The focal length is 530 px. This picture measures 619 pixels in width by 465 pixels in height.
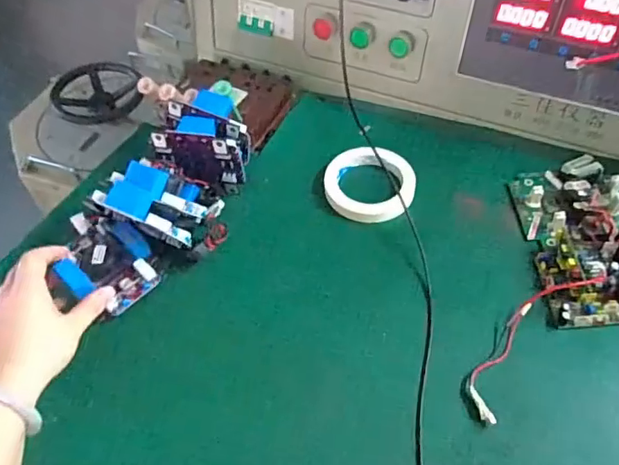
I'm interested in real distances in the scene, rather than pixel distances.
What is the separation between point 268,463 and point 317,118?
41.8cm

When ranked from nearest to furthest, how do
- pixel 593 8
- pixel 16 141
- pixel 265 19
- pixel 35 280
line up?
1. pixel 35 280
2. pixel 593 8
3. pixel 265 19
4. pixel 16 141

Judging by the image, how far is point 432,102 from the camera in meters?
0.671

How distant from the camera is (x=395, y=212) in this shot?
0.585m

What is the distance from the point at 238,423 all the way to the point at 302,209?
238 mm

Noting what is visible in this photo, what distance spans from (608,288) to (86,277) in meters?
0.513

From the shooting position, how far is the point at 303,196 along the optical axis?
62.6 cm

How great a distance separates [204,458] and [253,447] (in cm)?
4.8

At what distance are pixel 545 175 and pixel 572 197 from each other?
5.0 cm

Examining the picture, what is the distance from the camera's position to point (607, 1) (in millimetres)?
525

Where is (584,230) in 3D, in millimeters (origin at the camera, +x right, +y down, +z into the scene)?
(294, -2, 554)

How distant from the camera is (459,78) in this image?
63.6cm

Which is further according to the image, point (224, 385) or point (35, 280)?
point (224, 385)

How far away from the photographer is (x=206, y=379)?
1.843 feet

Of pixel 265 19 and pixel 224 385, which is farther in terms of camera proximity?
pixel 265 19

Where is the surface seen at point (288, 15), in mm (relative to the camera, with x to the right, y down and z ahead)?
(-27, -282, 698)

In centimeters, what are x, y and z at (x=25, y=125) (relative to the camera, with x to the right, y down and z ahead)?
(-52.3, -19.7, 102.5)

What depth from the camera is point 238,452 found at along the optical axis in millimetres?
537

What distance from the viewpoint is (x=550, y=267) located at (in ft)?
1.755

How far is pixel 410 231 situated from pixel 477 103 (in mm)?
201

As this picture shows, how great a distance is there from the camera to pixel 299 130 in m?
0.688

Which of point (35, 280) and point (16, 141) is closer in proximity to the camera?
point (35, 280)

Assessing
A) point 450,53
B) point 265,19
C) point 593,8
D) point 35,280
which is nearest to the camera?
point 35,280
